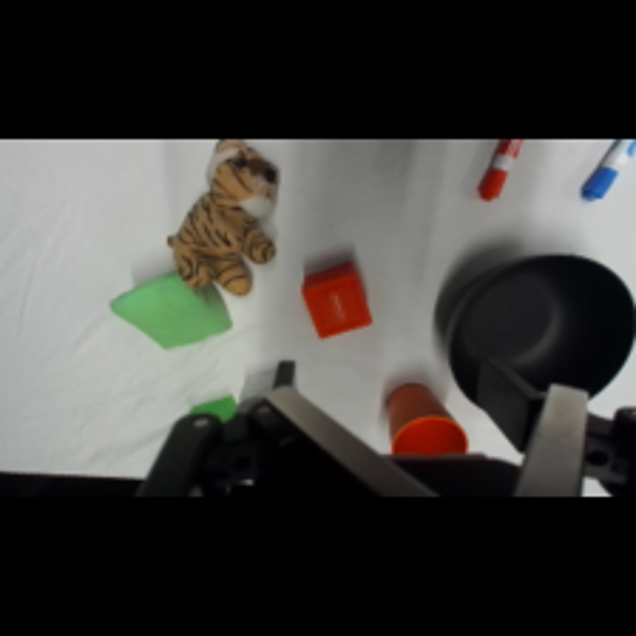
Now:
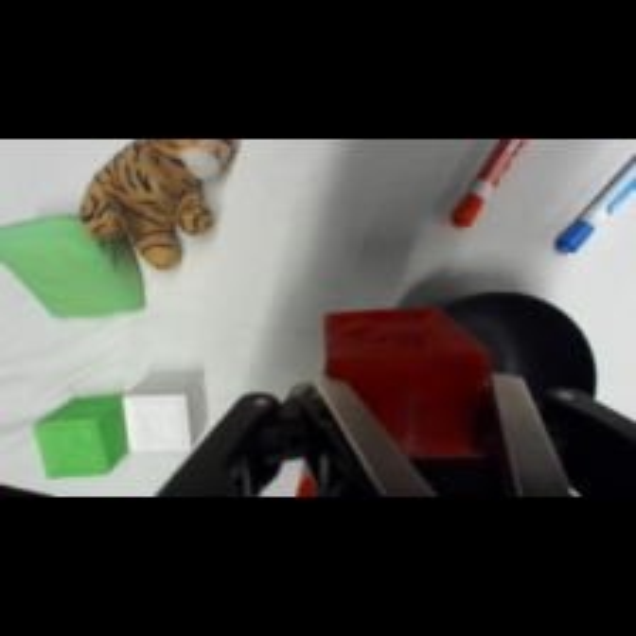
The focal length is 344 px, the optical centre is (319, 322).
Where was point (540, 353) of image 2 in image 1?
[580, 296]
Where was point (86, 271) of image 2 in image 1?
[187, 312]
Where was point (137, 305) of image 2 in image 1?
[226, 326]
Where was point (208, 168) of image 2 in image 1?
[264, 208]
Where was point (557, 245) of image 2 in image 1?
[584, 194]
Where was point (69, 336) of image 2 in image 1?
[179, 361]
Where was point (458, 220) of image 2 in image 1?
[486, 193]
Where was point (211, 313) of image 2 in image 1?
[285, 320]
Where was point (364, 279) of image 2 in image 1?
[409, 264]
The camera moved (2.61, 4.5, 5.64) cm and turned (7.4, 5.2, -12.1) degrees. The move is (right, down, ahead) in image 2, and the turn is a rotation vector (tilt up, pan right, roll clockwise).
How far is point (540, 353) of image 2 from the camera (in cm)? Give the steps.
In image 1: (580, 296)
Lens distortion: small
Corrected for the turn = (580, 296) rotated by (-7.4, -5.2, 12.1) degrees = (531, 390)
Parallax in y = 390 − 353 = 37 px
Pixels from centre = 390 − 322 = 68 px
Depth = (focal length × move down − pixels from centre × move ahead) / parallax = (344 × 4.5 − 68 × 5.64) / 37 = (1548 − 383.52) / 37 = 1164.48 / 37 = 31.5 cm
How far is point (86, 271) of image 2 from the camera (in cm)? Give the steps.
In image 1: (187, 312)
Lens distortion: small
Corrected for the turn = (187, 312) rotated by (-7.4, -5.2, 12.1) degrees = (151, 325)
Parallax in x = 151 − 86 = 65 px
Pixels from centre = 151 − 319 = -168 px
Depth = (focal length × move right − pixels from centre × move ahead) / parallax = (344 × 2.61 − (-168) × 5.64) / 65 = (897.84 − (-947.52)) / 65 = 1845.36 / 65 = 28.4 cm
